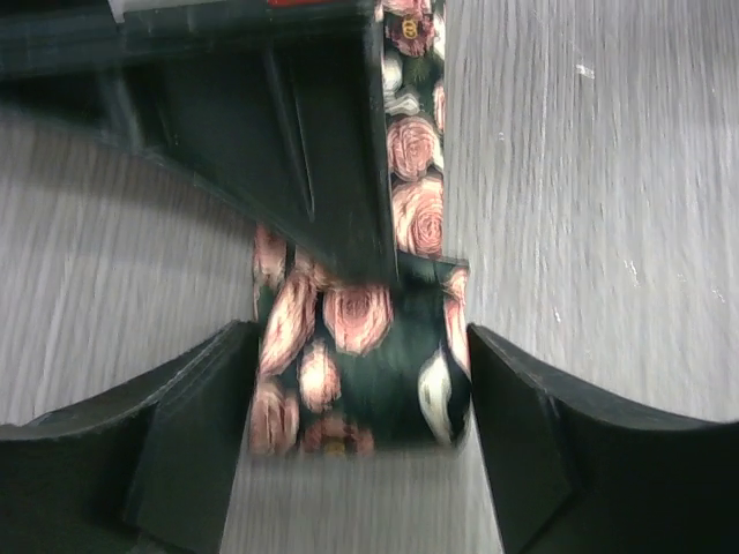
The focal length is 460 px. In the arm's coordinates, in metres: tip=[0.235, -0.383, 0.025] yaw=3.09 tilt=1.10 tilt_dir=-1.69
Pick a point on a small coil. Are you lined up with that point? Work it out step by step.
Small coil: pixel (359, 382)
Spot straight below the gripper: (360, 334)
Error right in the picture: about -0.001 m
Error up in the picture: about -0.015 m
Picture right, in the arm's axes = (cos(yaw), sin(yaw)) = (cos(3.09), sin(3.09)) = (-0.999, 0.052)
Picture up, in the arm's axes = (-sin(yaw), cos(yaw)) = (-0.052, -0.999)
Move = error right * picture right + error up * picture up = -0.001 * (-0.999, 0.052) + (-0.015) * (-0.052, -0.999) = (0.002, 0.015) m
Target = tip + move = (0.235, -0.383) + (0.002, 0.015) = (0.237, -0.368) m
Distance to move = sqrt(0.002^2 + 0.015^2) = 0.015 m
Lined up (within 0.02 m)? 0.015 < 0.02, so yes
